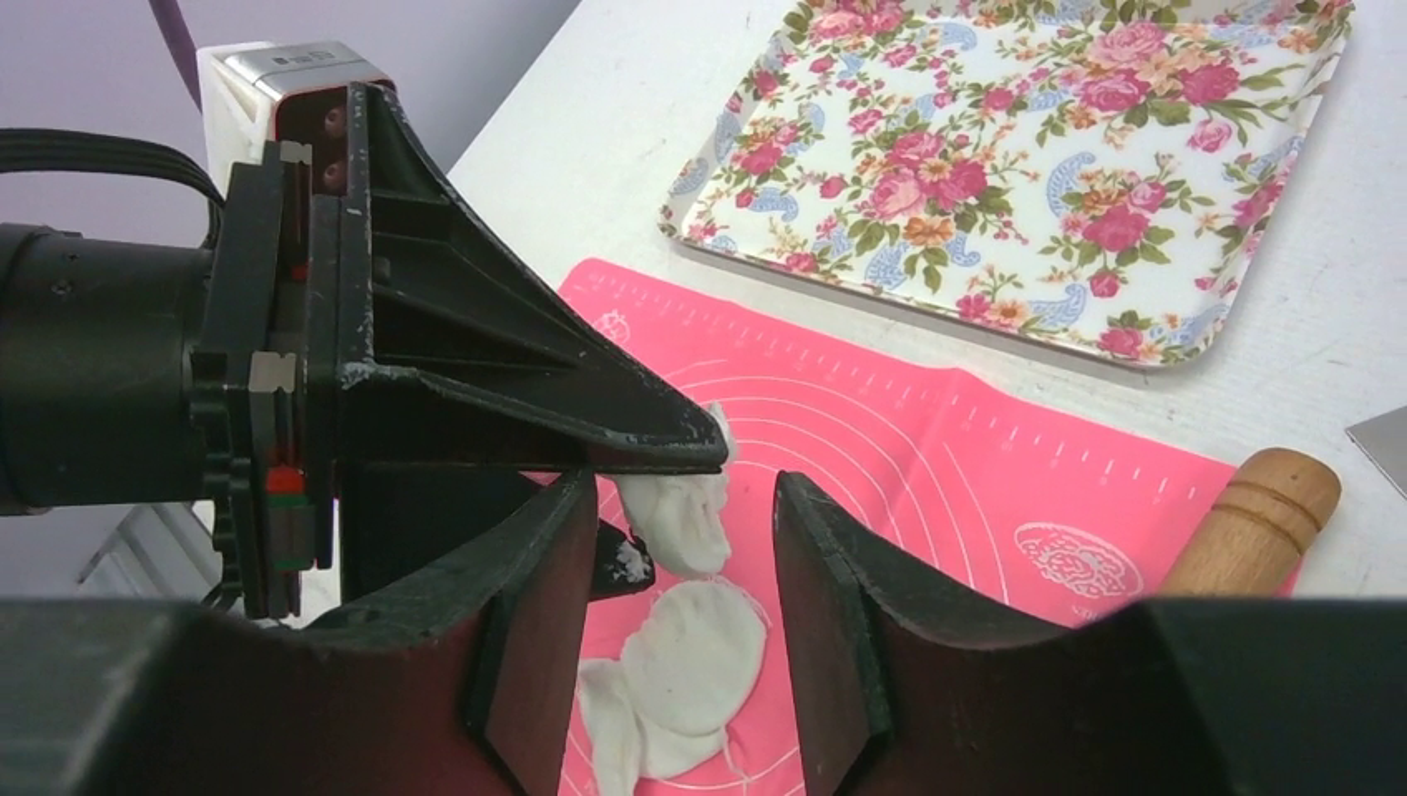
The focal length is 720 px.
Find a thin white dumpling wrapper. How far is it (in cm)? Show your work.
Position in the image: (691, 655)
Opposite edges: (649, 719), (744, 594)
Apparent span = √((744 - 649)² + (719 - 594)²) = 157 px
Physical span ≈ 6.7 cm
Distance = focal length · physical span / apparent span = 720 · 6.7 / 157 = 30.7 cm
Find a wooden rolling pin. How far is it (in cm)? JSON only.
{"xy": [1273, 509], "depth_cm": 23.6}
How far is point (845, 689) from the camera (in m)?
0.08
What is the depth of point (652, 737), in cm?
30.8
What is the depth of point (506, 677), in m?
0.08
